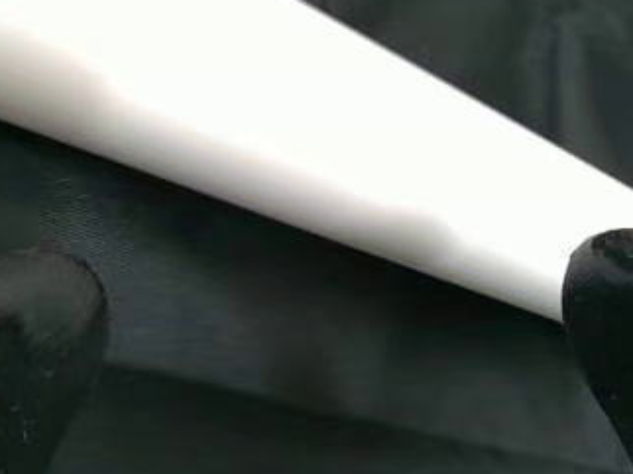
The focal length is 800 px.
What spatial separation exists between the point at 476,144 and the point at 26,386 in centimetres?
9.9

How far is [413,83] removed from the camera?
145mm

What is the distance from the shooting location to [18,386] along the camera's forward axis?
0.073 meters

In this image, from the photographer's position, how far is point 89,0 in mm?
105

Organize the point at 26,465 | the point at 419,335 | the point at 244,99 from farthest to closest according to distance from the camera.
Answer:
the point at 419,335, the point at 244,99, the point at 26,465

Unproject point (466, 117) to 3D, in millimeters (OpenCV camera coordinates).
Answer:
(28, -22, 149)

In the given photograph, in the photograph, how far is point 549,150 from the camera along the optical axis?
0.158 metres

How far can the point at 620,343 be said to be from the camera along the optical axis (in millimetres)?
90

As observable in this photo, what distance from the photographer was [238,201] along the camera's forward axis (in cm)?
13.0

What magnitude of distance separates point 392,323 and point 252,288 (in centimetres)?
3.3

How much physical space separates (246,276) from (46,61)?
55mm

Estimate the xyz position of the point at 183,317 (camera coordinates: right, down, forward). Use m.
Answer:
(-0.022, 0.013, 0.133)

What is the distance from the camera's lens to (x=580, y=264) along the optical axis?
10.0cm

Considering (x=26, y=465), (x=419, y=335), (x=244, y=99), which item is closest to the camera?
(x=26, y=465)

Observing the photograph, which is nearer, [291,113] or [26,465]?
[26,465]

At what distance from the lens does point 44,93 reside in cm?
10.5

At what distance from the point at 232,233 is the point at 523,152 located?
5.8 cm

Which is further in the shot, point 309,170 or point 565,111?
point 565,111

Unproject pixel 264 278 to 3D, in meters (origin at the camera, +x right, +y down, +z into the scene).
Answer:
(-0.009, 0.007, 0.143)

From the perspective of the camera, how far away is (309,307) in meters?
0.149

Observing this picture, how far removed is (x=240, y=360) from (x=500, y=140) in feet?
0.208

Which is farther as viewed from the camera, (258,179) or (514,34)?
(514,34)
